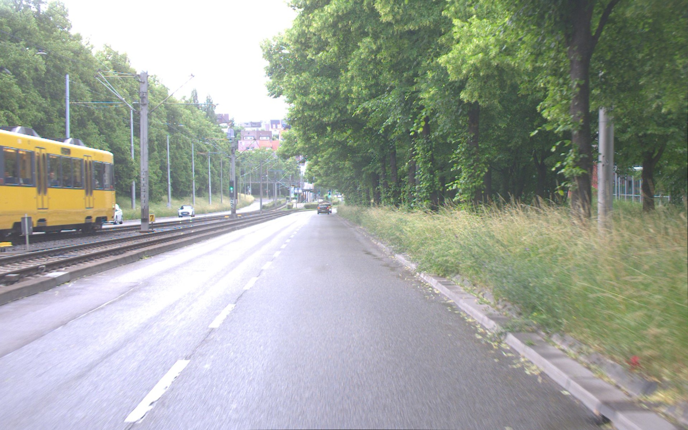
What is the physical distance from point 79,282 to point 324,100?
26.6m

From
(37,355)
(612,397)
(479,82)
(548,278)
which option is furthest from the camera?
(479,82)

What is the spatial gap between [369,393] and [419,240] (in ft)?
71.9

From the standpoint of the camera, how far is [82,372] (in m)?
10.4

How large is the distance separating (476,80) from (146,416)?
64.0 feet

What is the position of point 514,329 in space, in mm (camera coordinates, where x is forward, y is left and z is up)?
(12688, -1785, -1219)

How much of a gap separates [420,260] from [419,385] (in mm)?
16873

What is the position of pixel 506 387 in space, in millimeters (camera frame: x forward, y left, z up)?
(9905, -1329, -1413)

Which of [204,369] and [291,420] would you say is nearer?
[291,420]

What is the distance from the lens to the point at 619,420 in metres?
8.23

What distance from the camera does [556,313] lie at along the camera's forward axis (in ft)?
39.0

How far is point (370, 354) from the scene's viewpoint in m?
11.8

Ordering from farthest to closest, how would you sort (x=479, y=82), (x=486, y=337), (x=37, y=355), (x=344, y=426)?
(x=479, y=82) → (x=486, y=337) → (x=37, y=355) → (x=344, y=426)

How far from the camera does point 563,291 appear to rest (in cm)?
1140

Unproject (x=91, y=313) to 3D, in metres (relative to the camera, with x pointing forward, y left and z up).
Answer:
(15.43, 3.14, -1.29)

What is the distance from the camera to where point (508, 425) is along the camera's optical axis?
8226 millimetres

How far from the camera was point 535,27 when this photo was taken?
17.7 m

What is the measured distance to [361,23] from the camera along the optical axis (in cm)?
2709

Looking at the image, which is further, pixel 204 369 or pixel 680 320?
pixel 204 369

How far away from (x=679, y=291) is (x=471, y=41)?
603 inches

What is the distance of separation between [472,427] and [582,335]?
3.34 meters

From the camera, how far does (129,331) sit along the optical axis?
13671mm

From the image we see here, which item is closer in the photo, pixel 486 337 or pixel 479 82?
pixel 486 337
